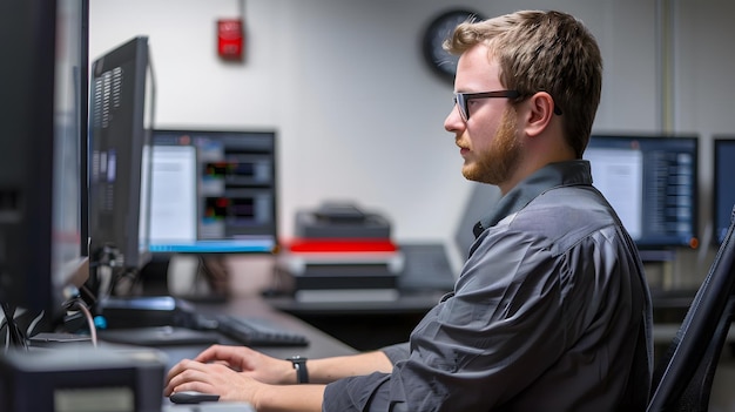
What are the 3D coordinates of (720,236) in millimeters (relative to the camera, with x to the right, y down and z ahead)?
(1376, 119, 3605)

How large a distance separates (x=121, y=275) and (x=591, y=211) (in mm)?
1211

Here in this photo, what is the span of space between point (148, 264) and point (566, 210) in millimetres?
2167

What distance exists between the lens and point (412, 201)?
3666 millimetres

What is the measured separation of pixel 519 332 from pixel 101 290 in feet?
4.59

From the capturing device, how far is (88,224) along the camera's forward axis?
4.85 feet

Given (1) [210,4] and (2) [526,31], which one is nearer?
(2) [526,31]

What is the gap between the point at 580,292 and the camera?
125cm

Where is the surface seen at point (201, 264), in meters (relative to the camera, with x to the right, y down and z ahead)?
(-0.62, 0.22, 3.43)

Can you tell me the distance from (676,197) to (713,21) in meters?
0.92

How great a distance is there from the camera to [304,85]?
3.56 m

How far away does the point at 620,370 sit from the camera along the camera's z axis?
1.28 metres

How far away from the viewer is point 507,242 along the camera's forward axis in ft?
4.20

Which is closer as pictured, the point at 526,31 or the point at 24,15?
the point at 24,15

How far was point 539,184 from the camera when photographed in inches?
56.9

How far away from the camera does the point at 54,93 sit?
700 mm

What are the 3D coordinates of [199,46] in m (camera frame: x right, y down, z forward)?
(-0.63, -0.60, 3.46)

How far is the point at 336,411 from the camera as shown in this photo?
134 cm

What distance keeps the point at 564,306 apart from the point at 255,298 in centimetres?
215

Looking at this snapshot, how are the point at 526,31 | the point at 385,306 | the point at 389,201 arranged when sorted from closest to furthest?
the point at 526,31
the point at 385,306
the point at 389,201

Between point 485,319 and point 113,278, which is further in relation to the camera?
point 113,278

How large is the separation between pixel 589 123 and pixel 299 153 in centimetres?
213

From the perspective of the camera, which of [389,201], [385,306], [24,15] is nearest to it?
[24,15]
